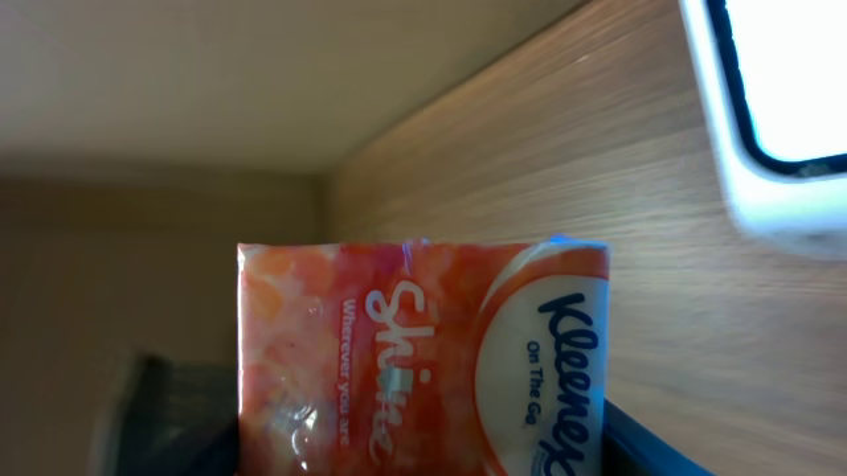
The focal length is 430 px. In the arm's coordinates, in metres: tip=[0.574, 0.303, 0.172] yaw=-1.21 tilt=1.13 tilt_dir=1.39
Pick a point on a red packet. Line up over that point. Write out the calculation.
Red packet: at (421, 348)
Going straight down, the gripper lands at: (787, 331)
Error right in the picture ≈ 0.021 m (measured in the arm's xy plane; from this camera angle, the point appears left of the landing spot)
Error up in the picture ≈ 0.014 m (measured in the arm's xy plane; from this camera angle, the point appears below the landing spot)
Picture right, in the arm's axes = (cos(yaw), sin(yaw)) = (cos(-1.21), sin(-1.21)) = (0.353, -0.936)
Picture up, in the arm's axes = (-sin(yaw), cos(yaw)) = (0.936, 0.353)
Move = error right * picture right + error up * picture up = 0.021 * (0.353, -0.936) + 0.014 * (0.936, 0.353) = (0.021, -0.015) m
Goal = tip + move = (0.574, 0.303) + (0.021, -0.015) = (0.595, 0.288) m
Length of the move = sqrt(0.021^2 + (-0.015)^2) = 0.026 m
Already lined up (within 0.02 m)? 0.026 >= 0.02, so no
